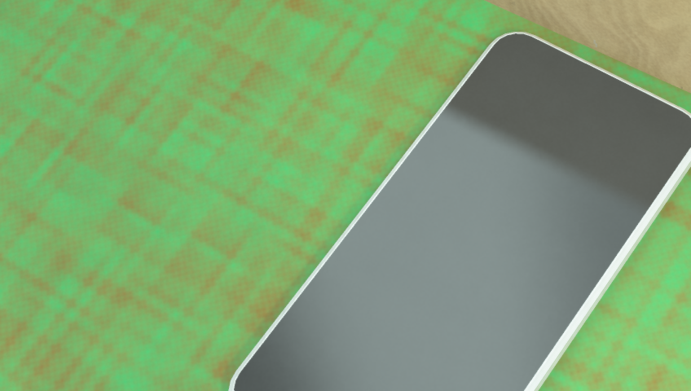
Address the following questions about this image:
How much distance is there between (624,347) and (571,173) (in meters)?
0.06

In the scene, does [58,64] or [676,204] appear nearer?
[676,204]

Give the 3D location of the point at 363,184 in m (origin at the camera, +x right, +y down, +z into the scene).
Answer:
(0.006, -0.004, 0.432)

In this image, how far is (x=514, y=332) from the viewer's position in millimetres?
392

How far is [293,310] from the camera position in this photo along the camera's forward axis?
0.41 metres

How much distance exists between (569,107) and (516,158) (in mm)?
25

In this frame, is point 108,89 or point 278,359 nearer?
point 278,359

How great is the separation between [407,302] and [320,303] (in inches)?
1.03

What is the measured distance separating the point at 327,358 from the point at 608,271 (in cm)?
8.7

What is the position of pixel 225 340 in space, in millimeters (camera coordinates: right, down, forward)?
(-37, 45, 412)

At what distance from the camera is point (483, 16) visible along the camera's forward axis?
45.7cm

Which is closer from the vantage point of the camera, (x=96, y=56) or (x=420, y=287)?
(x=420, y=287)

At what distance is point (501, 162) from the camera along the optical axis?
1.378 feet

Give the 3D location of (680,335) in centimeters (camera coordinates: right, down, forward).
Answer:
(9.8, 4.1, 39.4)

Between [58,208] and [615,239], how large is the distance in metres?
0.18

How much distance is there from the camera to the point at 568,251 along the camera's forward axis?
40.3 centimetres

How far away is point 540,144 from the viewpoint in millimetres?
421

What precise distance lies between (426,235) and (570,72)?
7.3 centimetres

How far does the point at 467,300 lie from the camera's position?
399 mm

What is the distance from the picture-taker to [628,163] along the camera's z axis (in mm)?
414

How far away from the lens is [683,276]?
40.3 cm
